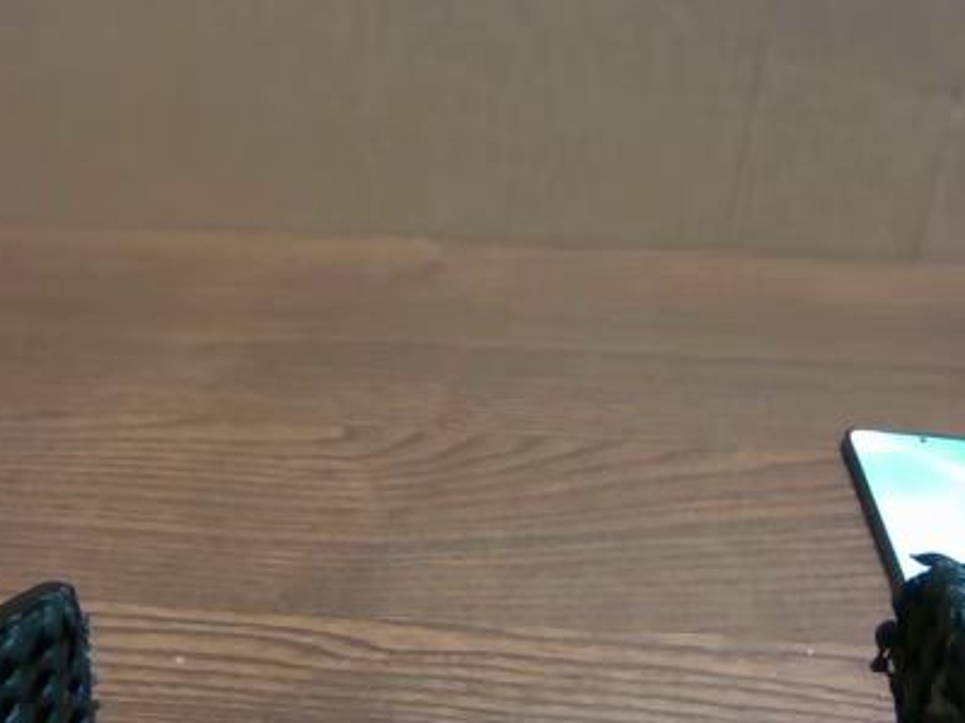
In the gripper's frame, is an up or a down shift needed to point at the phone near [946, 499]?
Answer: down
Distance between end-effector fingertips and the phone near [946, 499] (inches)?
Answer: around 13.3 inches
